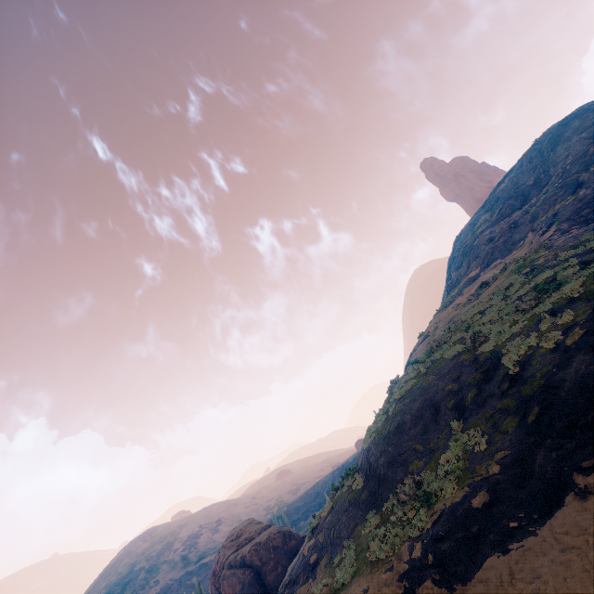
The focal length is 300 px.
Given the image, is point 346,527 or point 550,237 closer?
point 346,527

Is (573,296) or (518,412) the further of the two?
(573,296)

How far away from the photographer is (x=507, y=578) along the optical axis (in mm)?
6641

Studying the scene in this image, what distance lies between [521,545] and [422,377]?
9665 mm

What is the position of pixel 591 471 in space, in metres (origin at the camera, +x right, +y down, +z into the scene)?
(7.29, 4.30, 7.34)

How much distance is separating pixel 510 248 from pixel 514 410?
91.7ft

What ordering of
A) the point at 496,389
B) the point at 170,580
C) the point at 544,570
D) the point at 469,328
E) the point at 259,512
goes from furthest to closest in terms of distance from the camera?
the point at 259,512, the point at 170,580, the point at 469,328, the point at 496,389, the point at 544,570

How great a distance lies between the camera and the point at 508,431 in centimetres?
970

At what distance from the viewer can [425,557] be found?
8.43 meters

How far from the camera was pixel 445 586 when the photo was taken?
7.69 m

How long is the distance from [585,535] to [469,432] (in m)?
4.98

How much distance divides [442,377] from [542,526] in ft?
27.1

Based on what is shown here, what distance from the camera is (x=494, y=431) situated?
402 inches

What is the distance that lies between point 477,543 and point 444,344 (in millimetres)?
11045

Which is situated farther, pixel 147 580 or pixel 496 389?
pixel 147 580

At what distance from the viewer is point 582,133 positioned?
33719mm

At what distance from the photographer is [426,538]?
8781 mm

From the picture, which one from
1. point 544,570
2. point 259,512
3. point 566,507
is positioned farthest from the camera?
point 259,512

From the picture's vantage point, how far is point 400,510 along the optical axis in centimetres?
1089

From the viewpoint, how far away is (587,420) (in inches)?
318

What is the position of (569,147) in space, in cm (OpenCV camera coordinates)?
(3130, -1722, 3412)

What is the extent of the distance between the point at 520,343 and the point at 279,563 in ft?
61.0

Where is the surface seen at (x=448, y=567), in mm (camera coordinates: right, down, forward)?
(4064, 7245, 7953)
